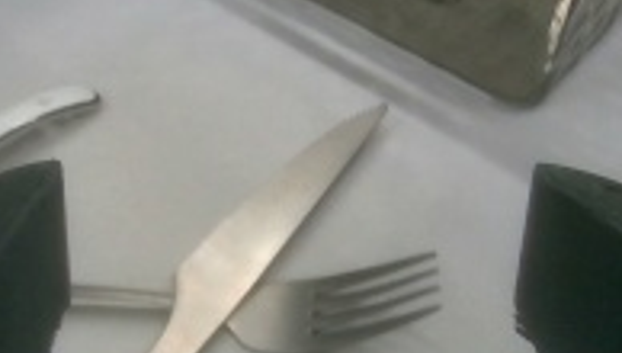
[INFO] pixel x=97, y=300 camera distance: 21 centimetres.
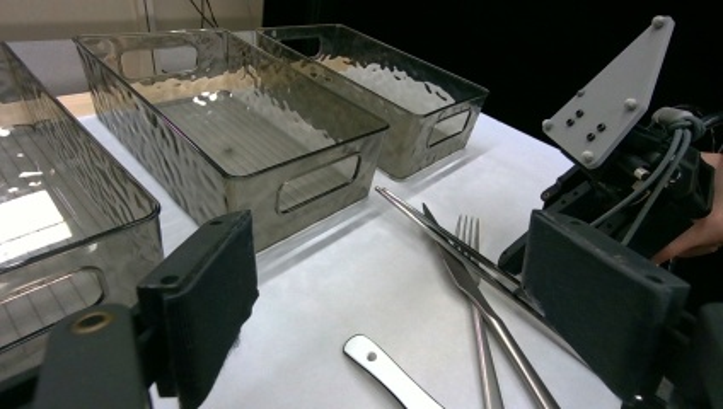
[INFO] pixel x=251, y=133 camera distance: 40 centimetres.
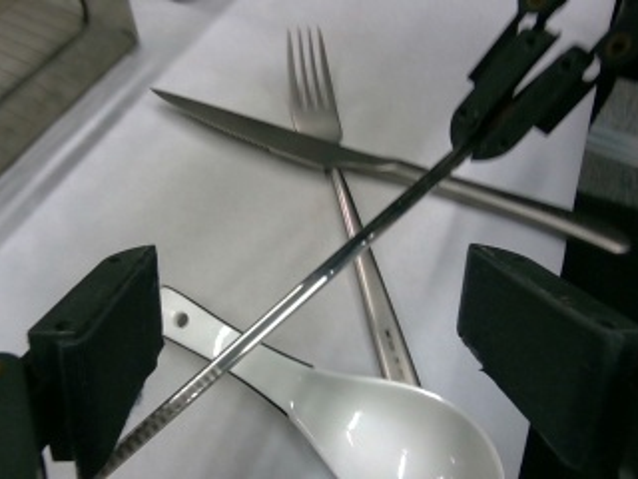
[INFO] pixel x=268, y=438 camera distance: 15 centimetres.
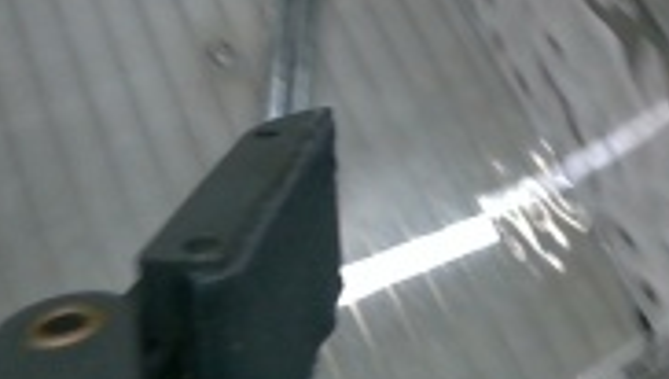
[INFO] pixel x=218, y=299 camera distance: 7 centimetres.
